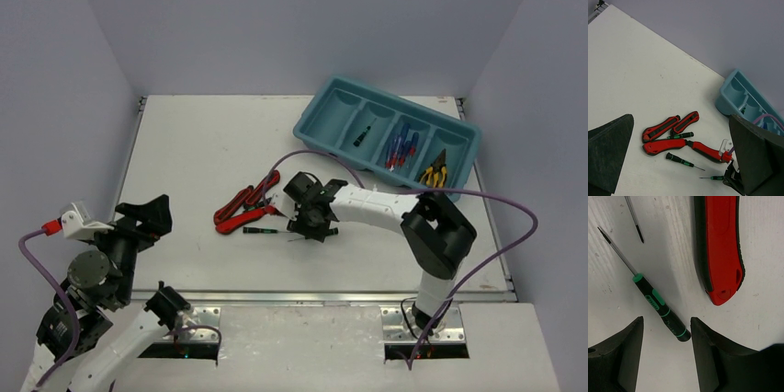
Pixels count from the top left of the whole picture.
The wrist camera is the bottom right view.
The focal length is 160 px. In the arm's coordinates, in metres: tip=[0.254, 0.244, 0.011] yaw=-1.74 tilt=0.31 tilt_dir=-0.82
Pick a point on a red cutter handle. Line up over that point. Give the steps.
Red cutter handle: at (722, 245)
Where the gripper would land: (663, 308)
Gap right in the image ≈ 0.047 m
Gap up in the image ≈ 0.064 m
Image right, in the arm's axes = (cos(yaw), sin(yaw)) = (cos(-1.74), sin(-1.74)) = (-0.168, -0.986)
Image up, in the arm's axes = (-sin(yaw), cos(yaw)) = (0.986, -0.168)
Move = gap right · image right + gap up · image up = 0.047 · (-0.168, -0.986) + 0.064 · (0.986, -0.168) = (0.055, -0.057) m
Goal = tip + move = (0.254, 0.244) + (0.055, -0.057) = (0.309, 0.187) m
Distance to move = √(0.055² + (-0.057)²) = 0.079 m
Lined up before the move (within 0.02 m)? 0.079 ≥ 0.02, so no
